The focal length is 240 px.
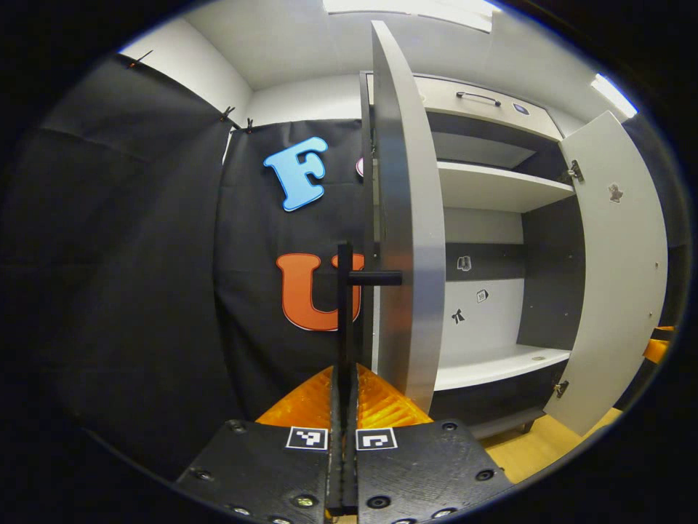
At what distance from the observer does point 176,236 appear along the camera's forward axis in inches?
19.81

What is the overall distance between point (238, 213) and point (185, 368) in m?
0.579

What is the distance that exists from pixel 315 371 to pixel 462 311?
501mm

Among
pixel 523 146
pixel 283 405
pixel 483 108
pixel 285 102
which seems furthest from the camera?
pixel 285 102

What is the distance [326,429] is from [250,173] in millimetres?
898

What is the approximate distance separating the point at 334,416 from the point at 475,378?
1.243 feet

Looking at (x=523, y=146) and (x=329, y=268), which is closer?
(x=523, y=146)

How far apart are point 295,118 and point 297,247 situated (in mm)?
685

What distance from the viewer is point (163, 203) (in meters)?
0.455

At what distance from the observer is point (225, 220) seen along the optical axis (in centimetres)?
70.0

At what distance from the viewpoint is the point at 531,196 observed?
15.67 inches

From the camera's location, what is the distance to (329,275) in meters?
0.705

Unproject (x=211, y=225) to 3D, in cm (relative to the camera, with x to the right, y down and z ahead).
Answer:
(-44.3, -13.3, 64.7)

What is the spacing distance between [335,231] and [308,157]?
1.121 feet

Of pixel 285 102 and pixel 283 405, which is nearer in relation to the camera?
pixel 283 405

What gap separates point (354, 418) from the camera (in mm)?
79

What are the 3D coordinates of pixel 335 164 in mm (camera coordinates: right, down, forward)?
(-49, -395, 767)

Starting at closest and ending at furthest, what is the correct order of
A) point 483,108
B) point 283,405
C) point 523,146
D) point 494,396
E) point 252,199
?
point 283,405, point 483,108, point 523,146, point 494,396, point 252,199

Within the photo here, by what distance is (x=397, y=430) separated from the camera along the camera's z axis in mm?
65

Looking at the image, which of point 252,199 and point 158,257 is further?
point 252,199

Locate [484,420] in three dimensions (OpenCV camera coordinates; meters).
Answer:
(0.362, 0.478, 0.399)

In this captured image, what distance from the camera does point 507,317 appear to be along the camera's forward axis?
56.7 cm

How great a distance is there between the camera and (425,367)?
4.68 inches
